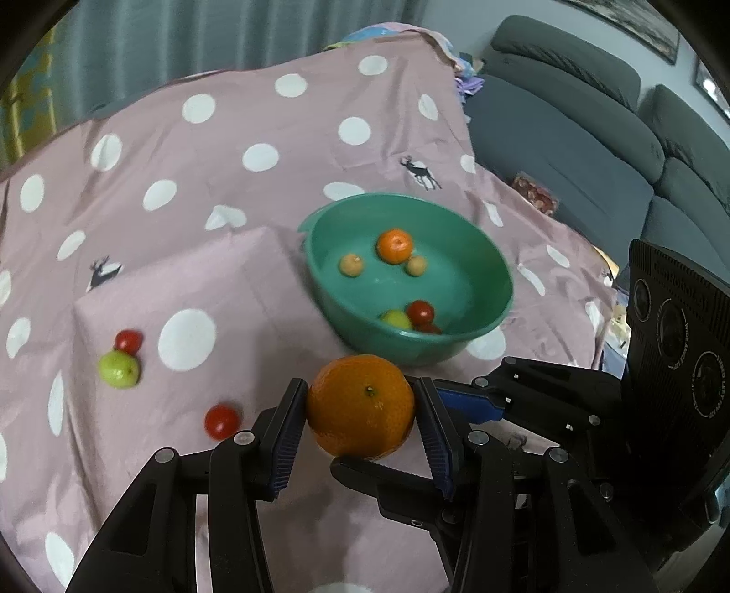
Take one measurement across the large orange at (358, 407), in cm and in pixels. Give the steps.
True size: about 4.3 cm
Edges: (305, 407), (415, 407)
Apparent size = 415 - 305 = 110 px
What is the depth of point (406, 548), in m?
0.156
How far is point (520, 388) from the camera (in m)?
0.118
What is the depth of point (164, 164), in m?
0.369
